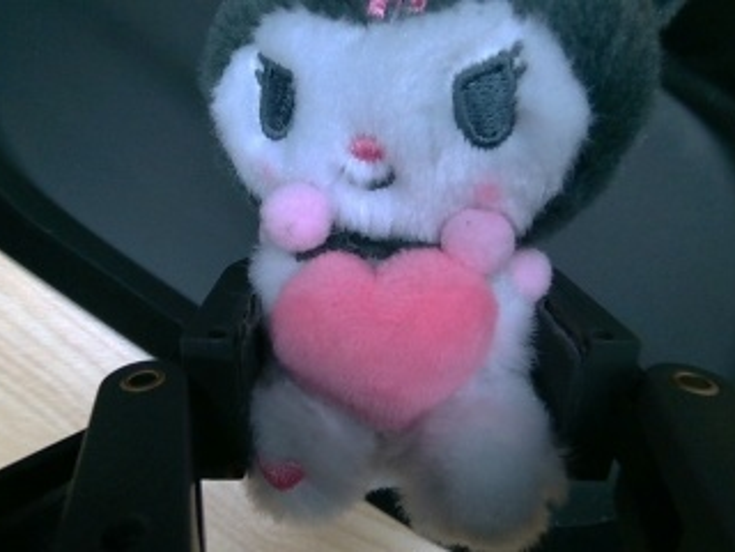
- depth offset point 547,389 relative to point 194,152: -6.7 centimetres
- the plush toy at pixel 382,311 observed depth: 7.4 centimetres
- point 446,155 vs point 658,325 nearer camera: Point 446,155
